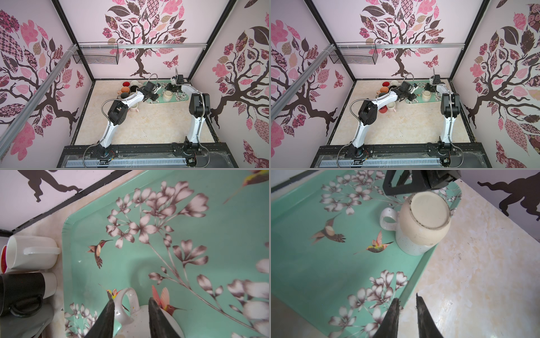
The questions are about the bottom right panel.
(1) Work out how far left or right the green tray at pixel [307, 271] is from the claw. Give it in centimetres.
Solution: Left by 17.6 cm
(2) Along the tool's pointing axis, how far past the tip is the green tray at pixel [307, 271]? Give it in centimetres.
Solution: 7.4 cm
